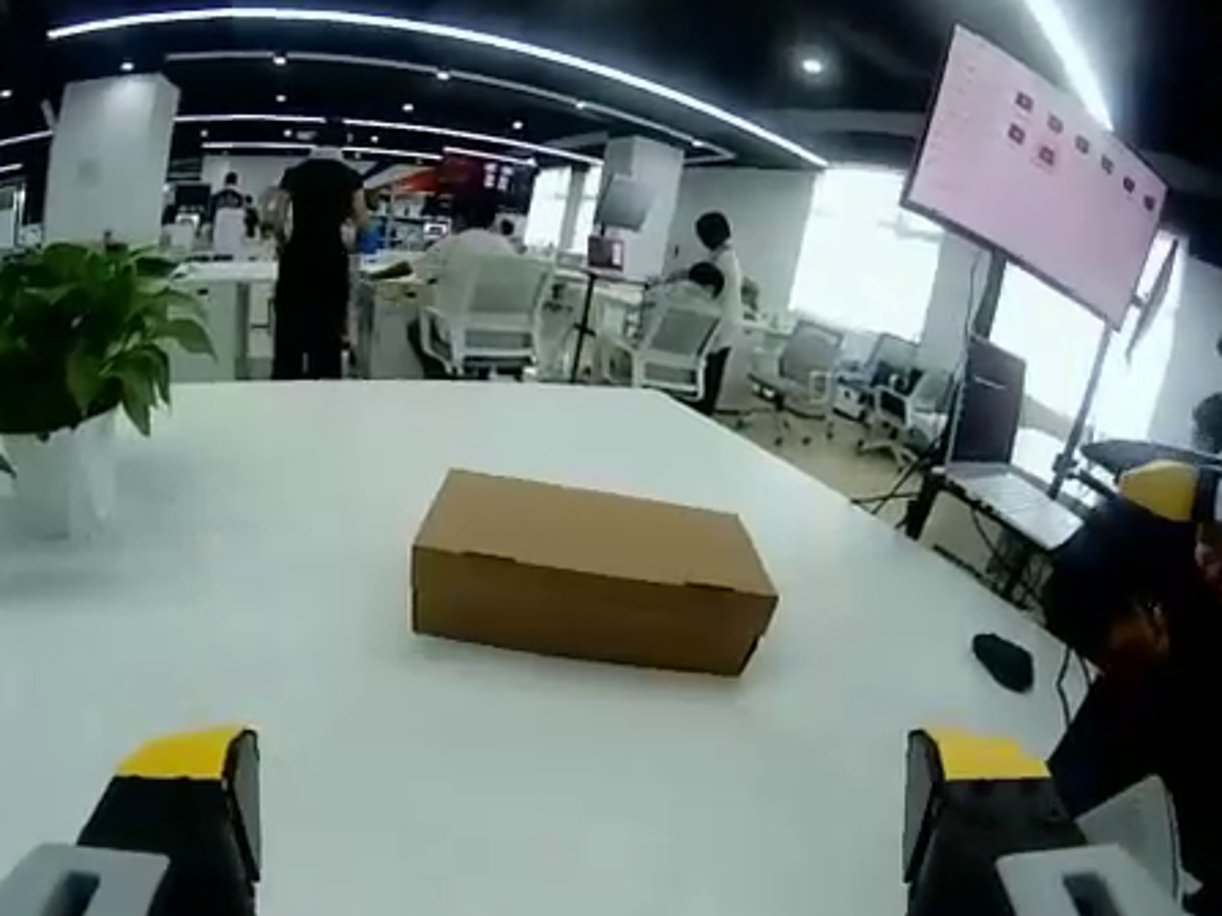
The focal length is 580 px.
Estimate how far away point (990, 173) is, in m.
0.641
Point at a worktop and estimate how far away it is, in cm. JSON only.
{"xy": [485, 857], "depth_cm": 28.8}
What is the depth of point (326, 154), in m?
2.173
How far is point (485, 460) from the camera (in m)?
0.823
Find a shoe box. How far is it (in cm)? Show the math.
Location: (594, 572)
Endpoints: (414, 547), (773, 604)
Size in the image = √((773 - 414)² + (604 - 547)²) = 363 px
Actual size ≈ 28.7 cm
Distance from the camera = focal length × actual size / size in the image = 580 × 28.7 / 363 = 45.9 cm
